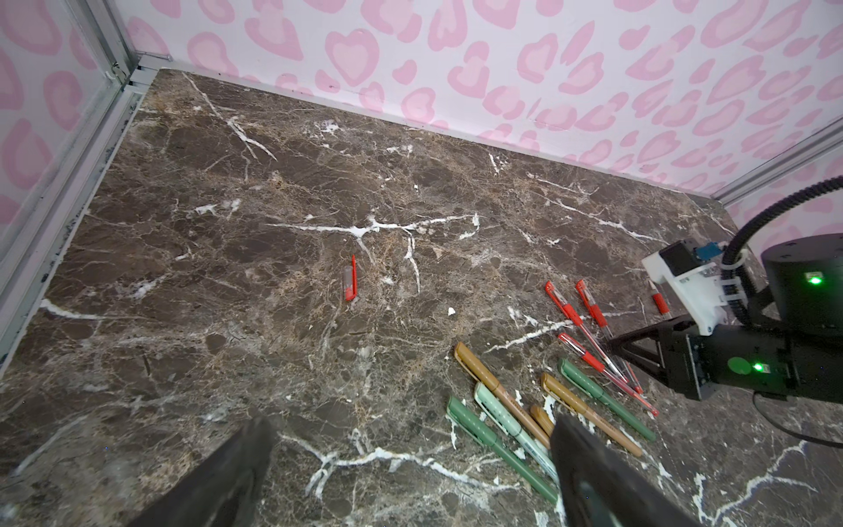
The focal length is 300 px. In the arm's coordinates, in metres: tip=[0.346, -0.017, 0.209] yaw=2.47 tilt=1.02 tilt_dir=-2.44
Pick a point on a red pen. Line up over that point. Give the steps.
Red pen: at (563, 304)
Where the gripper would land: (341, 438)
Offset right in the image ≈ 0.277 m
Offset up in the image ≈ 0.148 m
Image right, in the arm's axes = (cos(yaw), sin(yaw)) = (cos(2.47), sin(2.47)) = (-0.783, 0.622)
Image up, in the arm's axes = (-sin(yaw), cos(yaw)) = (-0.622, -0.783)
Move = offset right · image right + offset up · image up = 0.277 · (-0.783, 0.622) + 0.148 · (-0.622, -0.783) = (-0.309, 0.056) m
New position = tip + move = (0.346, -0.017) + (-0.309, 0.056) = (0.037, 0.039) m
Length of the move = √((-0.309)² + 0.056²) = 0.314 m
Lined up already (within 0.02 m)? 0.314 ≥ 0.02, so no
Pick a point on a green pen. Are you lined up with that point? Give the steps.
Green pen: at (569, 370)
Where the gripper would land: (341, 438)
Offset right in the image ≈ 0.259 m
Offset up in the image ≈ 0.066 m
Image right, in the arm's axes = (cos(yaw), sin(yaw)) = (cos(2.47), sin(2.47)) = (-0.783, 0.622)
Image up, in the arm's axes = (-sin(yaw), cos(yaw)) = (-0.622, -0.783)
Move = offset right · image right + offset up · image up = 0.259 · (-0.783, 0.622) + 0.066 · (-0.622, -0.783) = (-0.244, 0.109) m
New position = tip + move = (0.346, -0.017) + (-0.244, 0.109) = (0.102, 0.092) m
Length of the move = √((-0.244)² + 0.109²) = 0.267 m
Lined up (within 0.02 m)? 0.267 ≥ 0.02, so no
